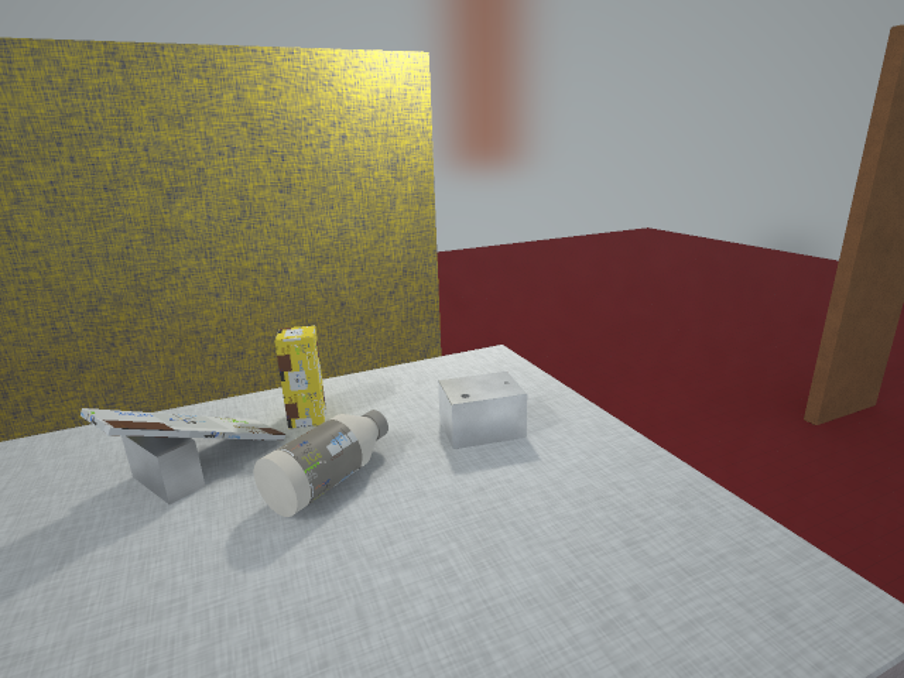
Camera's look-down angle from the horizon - 20 deg
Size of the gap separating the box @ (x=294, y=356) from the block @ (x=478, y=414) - 13.4 cm
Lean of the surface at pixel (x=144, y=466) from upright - 0 deg
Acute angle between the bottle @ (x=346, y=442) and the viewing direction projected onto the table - 35 deg
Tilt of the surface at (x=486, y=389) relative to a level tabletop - 0 deg
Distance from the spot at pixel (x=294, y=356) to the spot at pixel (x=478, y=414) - 21.0 cm
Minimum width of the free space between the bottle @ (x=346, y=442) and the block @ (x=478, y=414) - 6.4 cm
